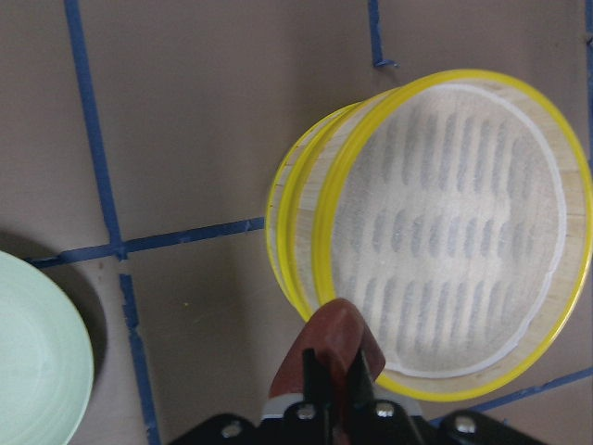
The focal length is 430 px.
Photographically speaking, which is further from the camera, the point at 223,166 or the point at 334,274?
the point at 223,166

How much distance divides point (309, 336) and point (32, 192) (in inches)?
10.85

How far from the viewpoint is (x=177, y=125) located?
13.86 inches

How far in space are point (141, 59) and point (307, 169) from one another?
16.3cm

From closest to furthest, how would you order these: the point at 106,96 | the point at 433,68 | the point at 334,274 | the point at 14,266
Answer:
the point at 334,274, the point at 14,266, the point at 106,96, the point at 433,68

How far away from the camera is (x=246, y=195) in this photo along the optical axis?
1.223 ft

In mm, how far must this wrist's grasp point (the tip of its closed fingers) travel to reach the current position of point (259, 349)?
244

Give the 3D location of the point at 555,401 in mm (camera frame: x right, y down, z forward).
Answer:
(294, 204, 491)

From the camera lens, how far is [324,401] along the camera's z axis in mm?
123

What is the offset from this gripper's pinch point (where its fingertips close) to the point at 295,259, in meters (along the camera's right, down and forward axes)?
(-0.015, -0.033, 0.137)

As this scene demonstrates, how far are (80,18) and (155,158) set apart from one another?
0.117 metres

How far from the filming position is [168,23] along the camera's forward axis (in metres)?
0.341

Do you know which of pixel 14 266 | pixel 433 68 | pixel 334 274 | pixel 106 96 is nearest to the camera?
pixel 334 274

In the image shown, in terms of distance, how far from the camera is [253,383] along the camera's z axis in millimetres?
394

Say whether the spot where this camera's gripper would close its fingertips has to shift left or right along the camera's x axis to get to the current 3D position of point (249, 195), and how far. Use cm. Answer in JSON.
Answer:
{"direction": "left", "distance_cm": 5.5}

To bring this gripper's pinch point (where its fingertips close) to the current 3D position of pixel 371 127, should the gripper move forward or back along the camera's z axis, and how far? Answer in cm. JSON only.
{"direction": "forward", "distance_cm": 10.2}

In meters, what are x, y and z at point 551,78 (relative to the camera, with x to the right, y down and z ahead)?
(0.259, -0.150, 0.439)

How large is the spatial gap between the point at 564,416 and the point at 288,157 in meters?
0.444

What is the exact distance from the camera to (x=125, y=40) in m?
0.335

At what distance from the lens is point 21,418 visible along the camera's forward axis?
0.341m

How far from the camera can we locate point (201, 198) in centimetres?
36.4

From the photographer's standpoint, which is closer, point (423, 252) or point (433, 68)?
point (423, 252)

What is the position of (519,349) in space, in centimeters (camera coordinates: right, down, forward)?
(16.6, 9.5, 32.4)

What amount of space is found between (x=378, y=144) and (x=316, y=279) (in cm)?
10.6

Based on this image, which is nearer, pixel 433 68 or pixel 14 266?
pixel 14 266

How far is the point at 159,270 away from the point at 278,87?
185 millimetres

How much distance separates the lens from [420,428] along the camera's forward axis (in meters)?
0.113
